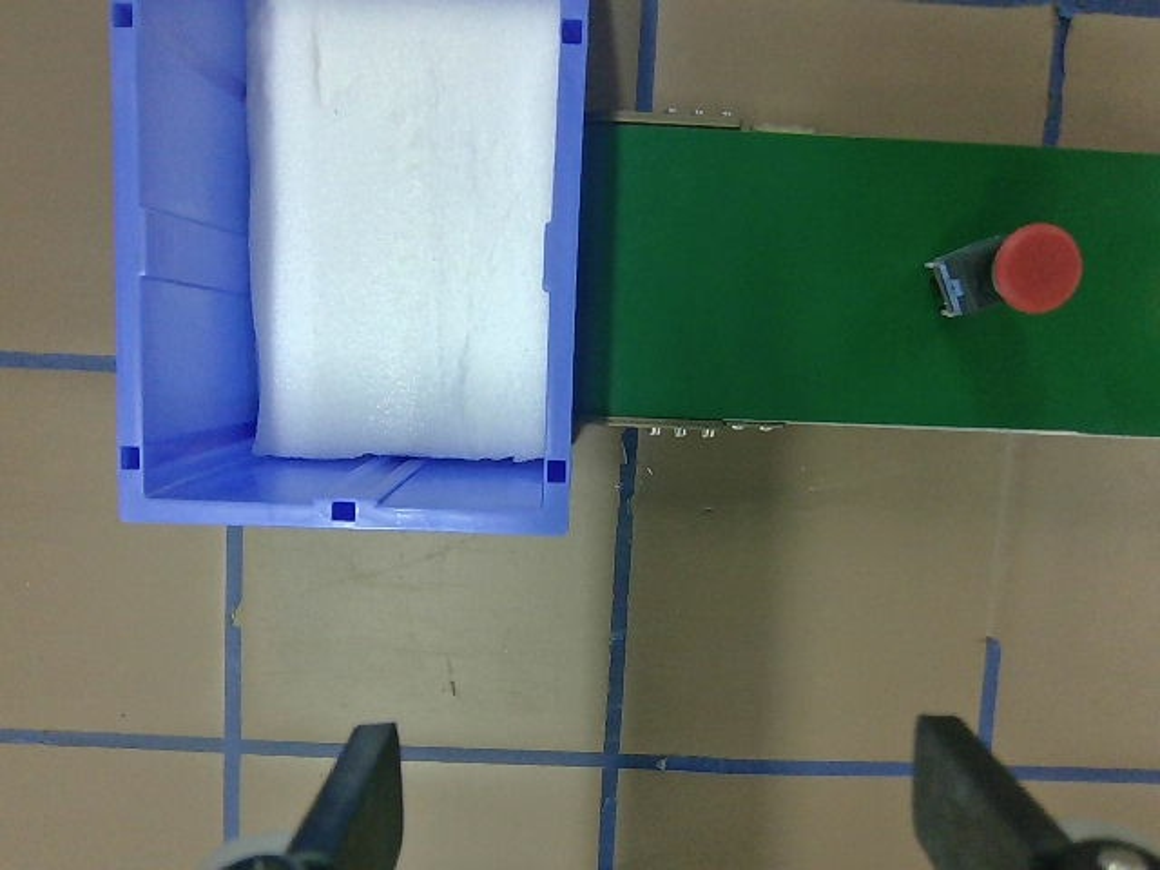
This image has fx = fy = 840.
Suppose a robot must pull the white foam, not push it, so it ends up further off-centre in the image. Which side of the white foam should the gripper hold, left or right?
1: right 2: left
2
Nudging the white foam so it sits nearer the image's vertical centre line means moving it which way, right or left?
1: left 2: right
2
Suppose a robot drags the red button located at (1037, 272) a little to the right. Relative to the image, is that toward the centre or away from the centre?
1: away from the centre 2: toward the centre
1
